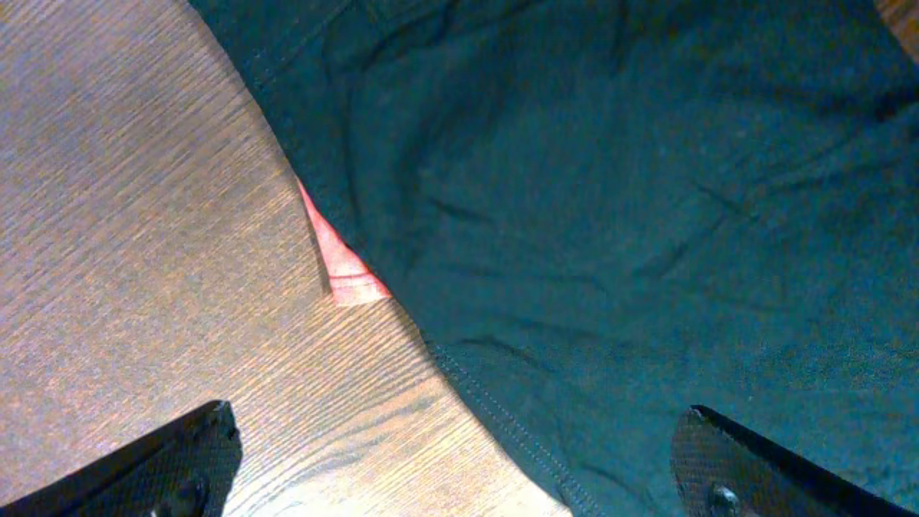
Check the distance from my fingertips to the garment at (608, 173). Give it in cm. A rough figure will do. 18cm
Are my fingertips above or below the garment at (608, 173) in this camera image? below
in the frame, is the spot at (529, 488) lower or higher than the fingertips lower
